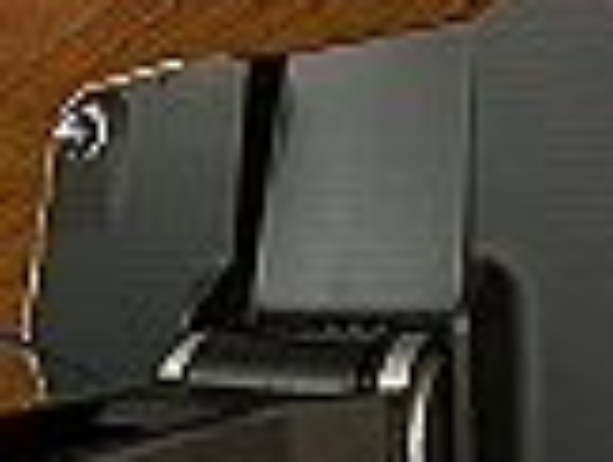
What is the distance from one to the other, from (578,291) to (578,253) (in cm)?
2.3

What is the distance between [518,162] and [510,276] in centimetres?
7.4

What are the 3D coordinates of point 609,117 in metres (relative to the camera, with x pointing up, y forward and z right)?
(0.071, 0.417, 0.188)

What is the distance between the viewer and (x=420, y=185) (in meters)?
0.496

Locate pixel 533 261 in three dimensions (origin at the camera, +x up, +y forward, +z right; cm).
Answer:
(-1.9, 42.1, 14.2)

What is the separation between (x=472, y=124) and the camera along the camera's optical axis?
465mm

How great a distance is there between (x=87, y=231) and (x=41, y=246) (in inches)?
2.36

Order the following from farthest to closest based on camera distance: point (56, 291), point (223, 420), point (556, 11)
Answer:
point (56, 291)
point (556, 11)
point (223, 420)

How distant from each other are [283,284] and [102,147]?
0.223m

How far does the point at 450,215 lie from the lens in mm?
478

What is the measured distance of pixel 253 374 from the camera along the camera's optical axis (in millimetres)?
393

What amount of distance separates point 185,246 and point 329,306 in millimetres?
134

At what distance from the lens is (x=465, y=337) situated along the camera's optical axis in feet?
1.402

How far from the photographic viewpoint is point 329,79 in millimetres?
546

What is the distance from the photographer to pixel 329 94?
1.788ft

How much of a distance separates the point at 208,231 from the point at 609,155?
30.4cm

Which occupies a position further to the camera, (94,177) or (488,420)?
(94,177)

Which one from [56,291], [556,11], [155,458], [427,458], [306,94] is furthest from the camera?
[56,291]

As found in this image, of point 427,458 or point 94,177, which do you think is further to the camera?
point 94,177

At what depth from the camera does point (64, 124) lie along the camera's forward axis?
0.647m

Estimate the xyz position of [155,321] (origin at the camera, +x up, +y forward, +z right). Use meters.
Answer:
(-0.075, 0.568, -0.124)

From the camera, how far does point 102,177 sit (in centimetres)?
62.4

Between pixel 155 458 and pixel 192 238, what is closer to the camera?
pixel 155 458
